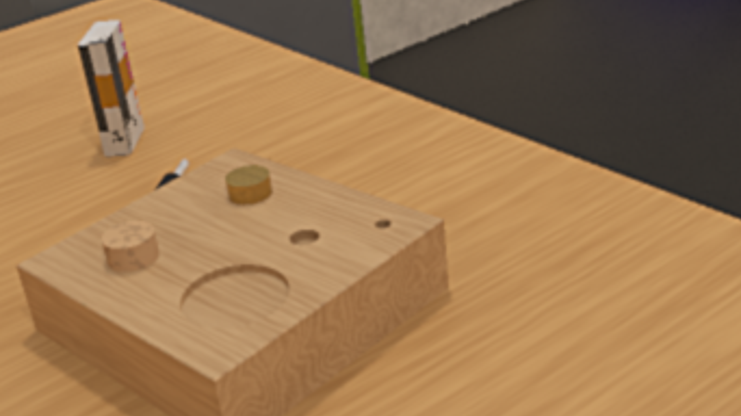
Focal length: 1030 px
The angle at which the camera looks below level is 30 deg.
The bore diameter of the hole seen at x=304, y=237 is 0.4in.
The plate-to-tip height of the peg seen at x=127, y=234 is 0.4in.
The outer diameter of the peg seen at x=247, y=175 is 0.6in.
